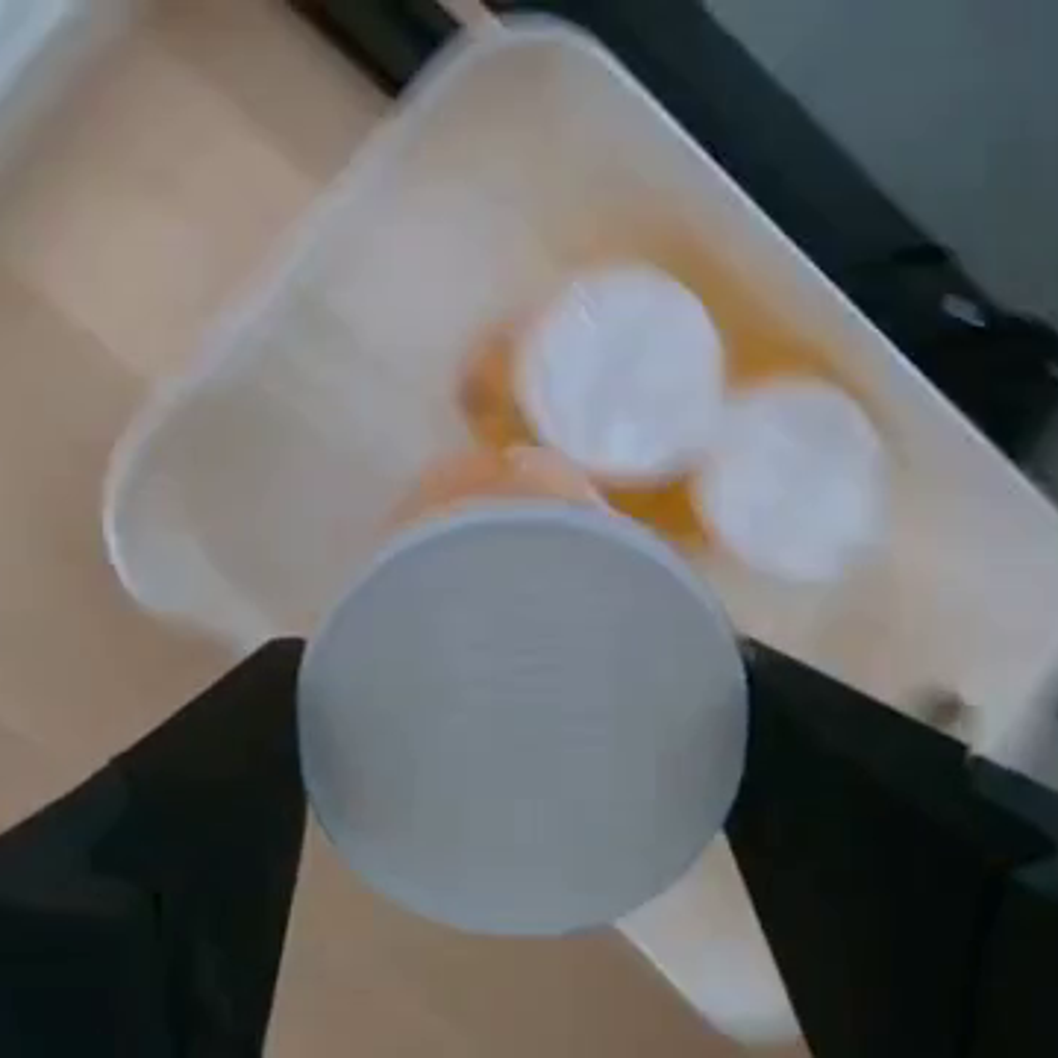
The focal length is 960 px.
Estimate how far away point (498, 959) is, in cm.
28.9
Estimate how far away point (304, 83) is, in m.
0.254
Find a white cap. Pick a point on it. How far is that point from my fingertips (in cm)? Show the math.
Where the fingertips would meet: at (510, 695), depth ≈ 10.9 cm
White cap: at (618, 368), depth ≈ 20.5 cm
Forward = object depth - fingertip depth = 20.5 - 10.9 = 9.6 cm
Right of the fingertips ≈ 3.2 cm
Down from the fingertips ≈ -5.4 cm
Total distance = √(forward² + right² + down²) = √(9.6² + 3.2² + (-5.4)²) = 11.5 cm
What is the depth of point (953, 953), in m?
0.061
